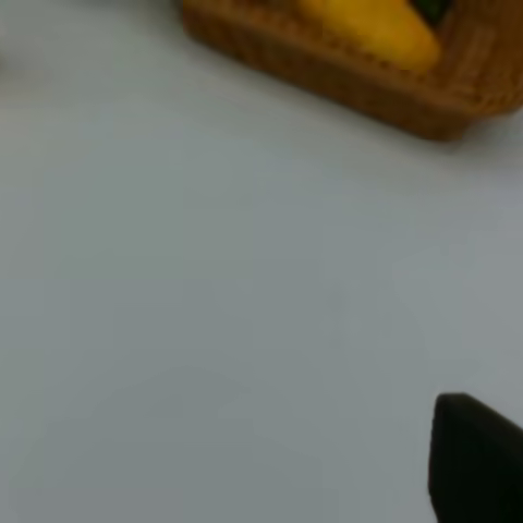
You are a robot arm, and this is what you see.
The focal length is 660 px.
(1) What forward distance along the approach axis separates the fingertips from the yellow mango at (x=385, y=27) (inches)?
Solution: 15.6 in.
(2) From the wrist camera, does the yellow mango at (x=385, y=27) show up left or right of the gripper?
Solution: Right.
